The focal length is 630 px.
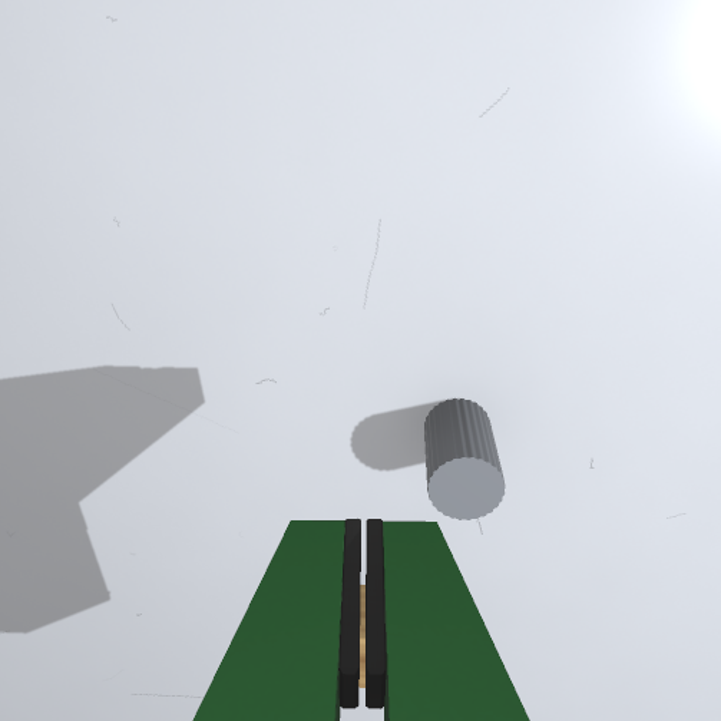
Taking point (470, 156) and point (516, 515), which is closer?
point (470, 156)

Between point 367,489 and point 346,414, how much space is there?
0.080 ft

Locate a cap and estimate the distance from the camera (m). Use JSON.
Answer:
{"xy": [462, 460], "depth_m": 0.138}

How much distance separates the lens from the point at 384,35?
12.8cm

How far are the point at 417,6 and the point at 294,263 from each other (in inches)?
2.33

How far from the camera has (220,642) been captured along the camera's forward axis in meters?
0.206

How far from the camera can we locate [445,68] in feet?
0.427

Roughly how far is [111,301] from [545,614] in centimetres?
15.4

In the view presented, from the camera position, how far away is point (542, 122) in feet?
0.438

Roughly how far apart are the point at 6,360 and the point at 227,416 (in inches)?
2.32

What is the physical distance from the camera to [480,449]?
14.2 cm

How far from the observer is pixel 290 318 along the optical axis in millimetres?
156

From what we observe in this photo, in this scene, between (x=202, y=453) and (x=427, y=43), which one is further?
(x=202, y=453)

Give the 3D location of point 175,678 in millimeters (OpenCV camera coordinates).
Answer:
(-63, 108, 214)

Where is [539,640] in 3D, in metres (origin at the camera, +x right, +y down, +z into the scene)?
(0.056, 0.088, 0.196)

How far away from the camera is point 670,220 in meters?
0.140

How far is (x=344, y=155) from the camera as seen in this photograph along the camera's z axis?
0.139m

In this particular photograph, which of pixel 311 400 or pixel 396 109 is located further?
pixel 311 400
